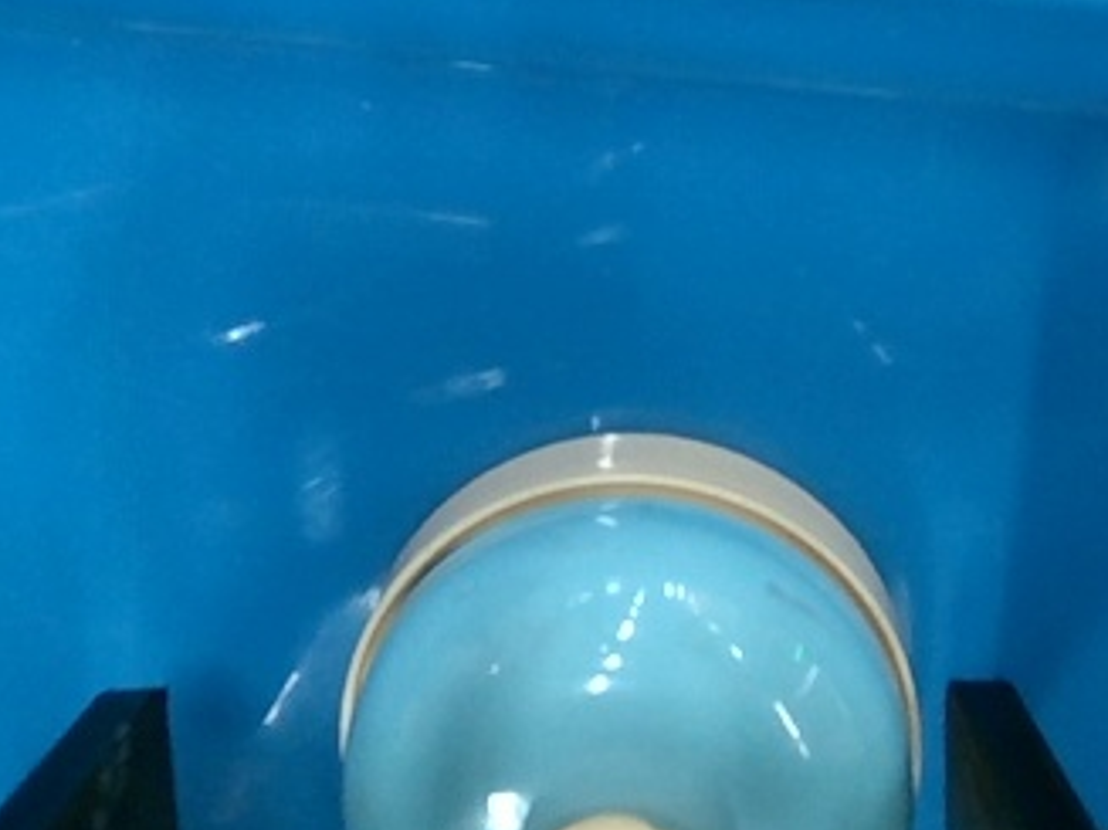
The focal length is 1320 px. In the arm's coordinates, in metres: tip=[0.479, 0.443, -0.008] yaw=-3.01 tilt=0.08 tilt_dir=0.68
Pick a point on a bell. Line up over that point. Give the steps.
Bell: at (625, 730)
Where the gripper would land: (558, 706)
Offset right in the picture ~ 0.011 m
Offset up in the picture ~ 0.020 m
Picture right, in the arm's axes = (cos(yaw), sin(yaw)) = (cos(-3.01), sin(-3.01)) = (-0.991, -0.131)
Picture up, in the arm's axes = (-sin(yaw), cos(yaw)) = (0.131, -0.991)
Move = offset right * picture right + offset up * picture up = 0.011 * (-0.991, -0.131) + 0.020 * (0.131, -0.991) = (-0.008, -0.021) m
New position = tip + move = (0.479, 0.443) + (-0.008, -0.021) = (0.471, 0.422) m
Distance to move = sqrt((-0.008)**2 + (-0.021)**2) = 0.022 m
Lined up before the move (within 0.02 m)? 0.022 >= 0.02, so no
